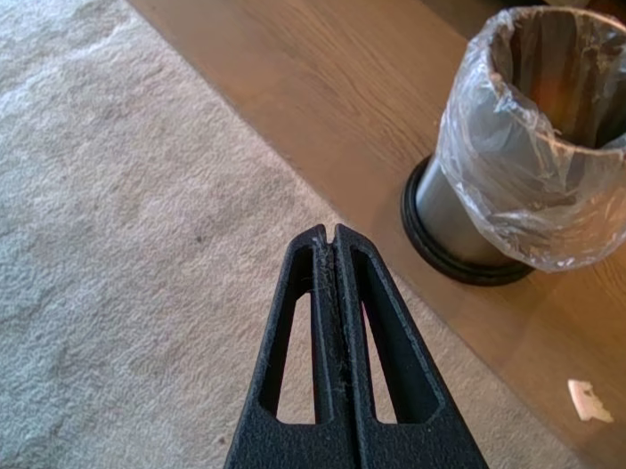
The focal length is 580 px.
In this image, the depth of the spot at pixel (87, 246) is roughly 813 mm.
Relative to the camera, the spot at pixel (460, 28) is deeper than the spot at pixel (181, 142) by 184 mm.
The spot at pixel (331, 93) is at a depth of 995 mm.
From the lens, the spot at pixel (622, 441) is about 763 mm away.
